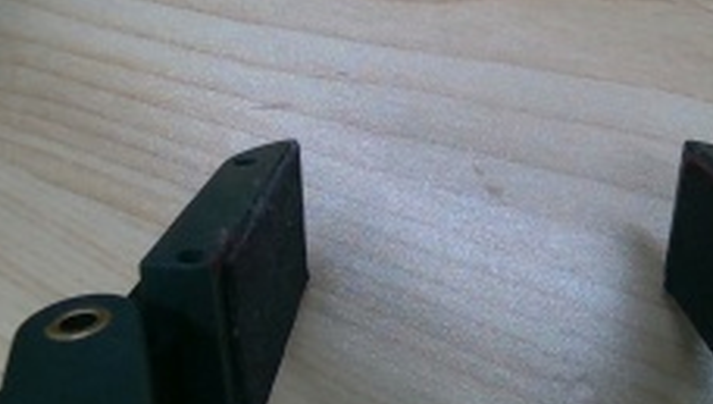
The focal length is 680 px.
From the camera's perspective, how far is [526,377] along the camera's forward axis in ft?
0.327

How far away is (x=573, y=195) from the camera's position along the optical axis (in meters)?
0.112

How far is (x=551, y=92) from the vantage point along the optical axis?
121 millimetres

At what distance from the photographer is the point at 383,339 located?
105 millimetres

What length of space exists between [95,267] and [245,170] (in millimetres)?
42

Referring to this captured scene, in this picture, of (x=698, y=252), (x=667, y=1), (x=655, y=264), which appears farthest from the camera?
(x=667, y=1)

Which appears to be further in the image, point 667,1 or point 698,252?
point 667,1

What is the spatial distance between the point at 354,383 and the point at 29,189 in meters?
0.066

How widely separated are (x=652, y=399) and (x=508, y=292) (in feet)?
0.085

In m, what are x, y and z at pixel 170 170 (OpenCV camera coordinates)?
(-0.032, -0.006, 0.122)

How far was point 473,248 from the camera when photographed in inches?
4.31

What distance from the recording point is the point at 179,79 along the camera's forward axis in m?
0.130

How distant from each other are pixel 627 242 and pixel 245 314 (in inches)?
2.60

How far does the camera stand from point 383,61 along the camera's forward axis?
128mm

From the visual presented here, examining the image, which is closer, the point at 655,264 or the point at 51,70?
the point at 655,264

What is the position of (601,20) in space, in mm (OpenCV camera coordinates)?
(48, -36, 128)

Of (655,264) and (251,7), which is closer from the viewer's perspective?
(655,264)

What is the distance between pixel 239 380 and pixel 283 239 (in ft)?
0.066

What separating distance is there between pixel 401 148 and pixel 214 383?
6.1 centimetres

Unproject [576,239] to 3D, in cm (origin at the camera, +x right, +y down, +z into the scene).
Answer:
(3.6, 0.6, 10.8)

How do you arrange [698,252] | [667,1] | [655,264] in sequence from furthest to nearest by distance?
[667,1]
[655,264]
[698,252]

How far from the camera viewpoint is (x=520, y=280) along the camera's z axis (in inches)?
4.19

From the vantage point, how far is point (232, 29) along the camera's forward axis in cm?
13.5
